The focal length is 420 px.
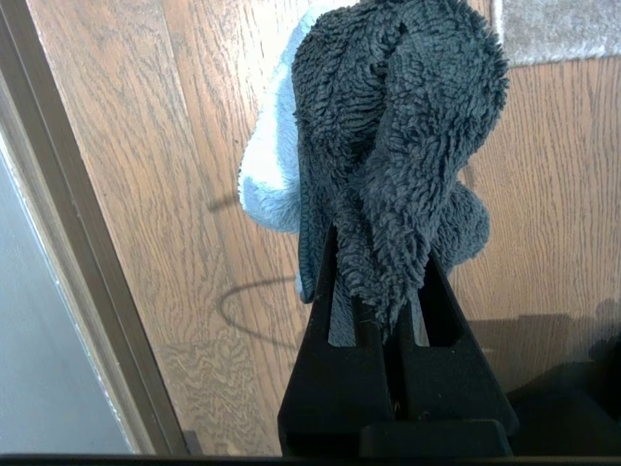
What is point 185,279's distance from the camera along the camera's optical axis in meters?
0.522

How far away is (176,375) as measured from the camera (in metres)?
0.588

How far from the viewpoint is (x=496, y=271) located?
0.472 meters

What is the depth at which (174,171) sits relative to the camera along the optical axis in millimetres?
467

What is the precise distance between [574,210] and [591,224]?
0.090 ft

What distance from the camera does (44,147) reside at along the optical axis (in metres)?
0.430

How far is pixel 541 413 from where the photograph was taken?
475mm

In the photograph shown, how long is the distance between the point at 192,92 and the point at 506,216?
35.7cm

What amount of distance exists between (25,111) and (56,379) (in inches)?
10.81

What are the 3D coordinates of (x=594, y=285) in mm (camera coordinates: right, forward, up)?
(335, 465, -62)

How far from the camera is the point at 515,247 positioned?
1.504 ft

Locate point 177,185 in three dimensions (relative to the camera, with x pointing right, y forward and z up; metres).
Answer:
(-0.146, 0.473, 0.053)

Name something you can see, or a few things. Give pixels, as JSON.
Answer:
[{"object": "dark fuzzy cloth", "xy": [396, 129]}]

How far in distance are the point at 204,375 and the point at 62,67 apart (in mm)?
406

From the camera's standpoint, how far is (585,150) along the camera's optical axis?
40.9cm
